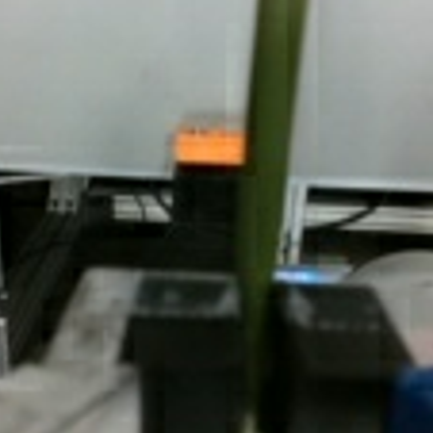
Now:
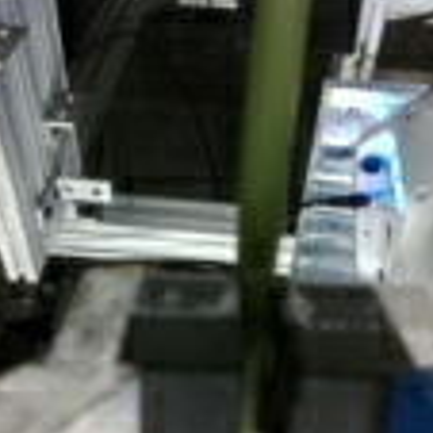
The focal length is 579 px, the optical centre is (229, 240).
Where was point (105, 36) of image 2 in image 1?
[43, 246]
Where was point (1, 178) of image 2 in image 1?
out of view
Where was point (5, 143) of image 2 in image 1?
out of view
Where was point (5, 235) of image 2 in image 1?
out of view
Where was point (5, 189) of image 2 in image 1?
out of view
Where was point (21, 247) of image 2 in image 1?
out of view
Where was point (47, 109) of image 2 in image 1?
out of view
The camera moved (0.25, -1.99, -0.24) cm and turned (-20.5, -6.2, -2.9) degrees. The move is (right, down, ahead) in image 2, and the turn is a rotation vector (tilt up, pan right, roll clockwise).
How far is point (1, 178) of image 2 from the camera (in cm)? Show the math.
Match in image 1: out of view, so can't triangulate
Estimated depth ≈ 43.0 cm
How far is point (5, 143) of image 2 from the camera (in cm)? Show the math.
Match in image 1: out of view, so can't triangulate
Estimated depth ≈ 41.6 cm
